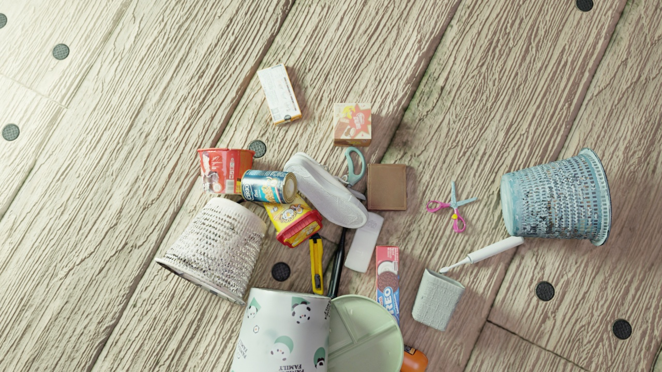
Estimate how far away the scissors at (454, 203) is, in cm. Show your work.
Edge pixels: (428, 201), (465, 229)
Real size parallel to the image plane ~ 11.6 cm
Size in the image = sqrt((465 - 428)**2 + (229 - 201)**2) = 46 px
Focal length ~ 470 px
Depth = focal length * real size / size in the image = 470 * 11.6 / 46 = 118.5 cm
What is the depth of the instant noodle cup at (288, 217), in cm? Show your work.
Edge pixels: (276, 203), (293, 247)
Real size parallel to the image plane ~ 11.6 cm
Size in the image = sqrt((293 - 276)**2 + (247 - 203)**2) = 47 px
Depth = focal length * real size / size in the image = 470 * 11.6 / 47 = 116.0 cm
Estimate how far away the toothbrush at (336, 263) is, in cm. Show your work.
Edge pixels: (344, 228), (331, 298)
Real size parallel to the image plane ~ 17.7 cm
Size in the image = sqrt((344 - 331)**2 + (298 - 228)**2) = 71 px
Depth = focal length * real size / size in the image = 470 * 17.7 / 71 = 117.2 cm
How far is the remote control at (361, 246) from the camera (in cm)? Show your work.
Edge pixels: (373, 212), (353, 270)
Real size parallel to the image plane ~ 15.3 cm
Size in the image = sqrt((373 - 353)**2 + (270 - 212)**2) = 61 px
Depth = focal length * real size / size in the image = 470 * 15.3 / 61 = 117.9 cm
